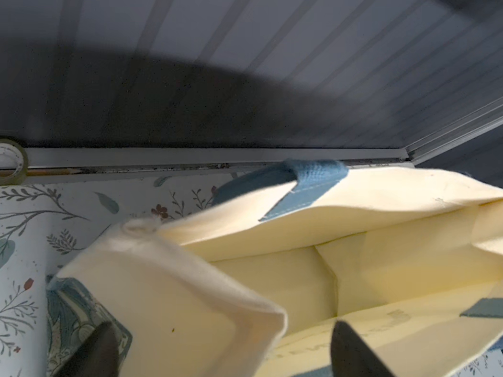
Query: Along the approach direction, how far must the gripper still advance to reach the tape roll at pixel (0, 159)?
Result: 208 mm.
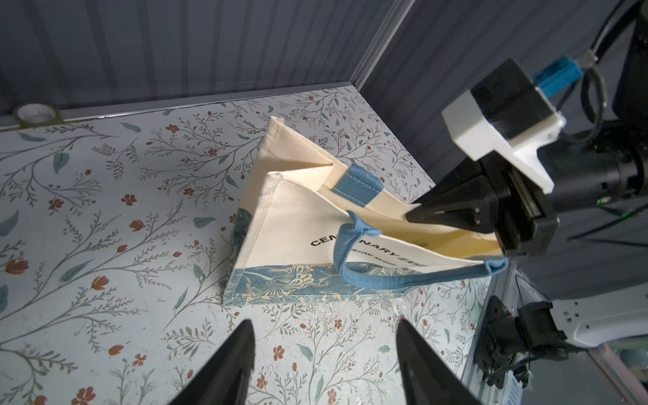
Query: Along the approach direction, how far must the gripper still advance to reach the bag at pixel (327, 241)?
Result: 98 mm.
